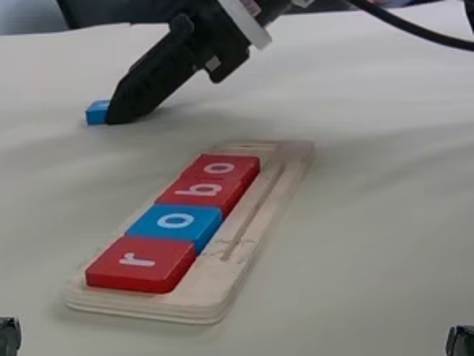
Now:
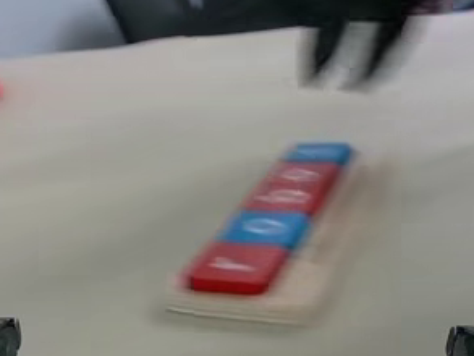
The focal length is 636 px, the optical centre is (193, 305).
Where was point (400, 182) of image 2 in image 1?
[320, 177]
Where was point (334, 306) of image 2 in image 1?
[239, 304]
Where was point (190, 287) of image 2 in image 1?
[92, 284]
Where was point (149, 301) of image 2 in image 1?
[55, 298]
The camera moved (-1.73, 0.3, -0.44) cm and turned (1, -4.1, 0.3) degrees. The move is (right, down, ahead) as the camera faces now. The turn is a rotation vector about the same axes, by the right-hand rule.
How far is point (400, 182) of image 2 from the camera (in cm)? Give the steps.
Same point in image 1: (320, 177)
Lens distortion: small
Corrected for the turn = (320, 177) rotated by (-1, 4.1, -0.3) degrees = (367, 186)
Shift in x = 367 - 400 = -33 px
Pixels from centre = 367 - 193 = 174 px
Depth = (focal length * move right - pixels from centre * move ahead) / shift = (636 * (-1.73) - 174 * (-0.44)) / (-33) = (-1100.28 - (-76.56)) / (-33) = -1023.72 / (-33) = 31.0 cm
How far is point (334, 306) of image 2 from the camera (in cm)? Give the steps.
Same point in image 1: (239, 304)
Lens distortion: small
Corrected for the turn = (239, 304) rotated by (-1, 4.1, -0.3) degrees = (285, 315)
Shift in x = 285 - 334 = -49 px
Pixels from centre = 285 - 193 = 92 px
Depth = (focal length * move right - pixels from centre * move ahead) / shift = (636 * (-1.73) - 92 * (-0.44)) / (-49) = (-1100.28 - (-40.48)) / (-49) = -1059.8 / (-49) = 21.6 cm
